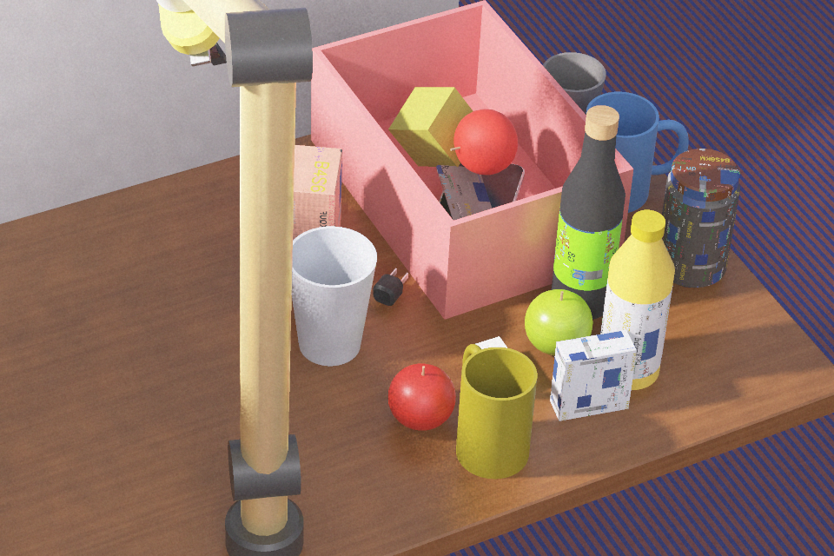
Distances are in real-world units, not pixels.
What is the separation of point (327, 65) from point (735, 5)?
1651 millimetres

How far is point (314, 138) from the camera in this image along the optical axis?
250.3 centimetres

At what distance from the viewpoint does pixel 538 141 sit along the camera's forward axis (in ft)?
8.110

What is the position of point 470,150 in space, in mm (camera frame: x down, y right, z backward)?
(-125, 53, -2365)

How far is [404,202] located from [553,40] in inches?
61.41

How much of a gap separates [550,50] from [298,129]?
102.3 cm

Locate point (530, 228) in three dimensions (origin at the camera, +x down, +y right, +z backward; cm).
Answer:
(-4.7, 10.9, -229.6)

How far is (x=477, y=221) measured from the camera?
7.394 ft

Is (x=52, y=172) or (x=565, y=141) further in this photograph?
(x=52, y=172)

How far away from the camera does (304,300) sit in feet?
7.246

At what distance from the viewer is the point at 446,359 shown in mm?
2282

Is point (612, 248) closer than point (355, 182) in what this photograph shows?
Yes

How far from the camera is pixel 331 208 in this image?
2268 millimetres

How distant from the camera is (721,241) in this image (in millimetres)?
2329

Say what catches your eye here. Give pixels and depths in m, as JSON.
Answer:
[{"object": "bottle", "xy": [641, 294], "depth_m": 2.177}, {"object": "cup", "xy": [331, 292], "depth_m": 2.188}]

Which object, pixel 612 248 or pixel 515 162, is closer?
pixel 612 248

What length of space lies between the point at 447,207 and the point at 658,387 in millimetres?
308

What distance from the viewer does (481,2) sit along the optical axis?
2501 mm
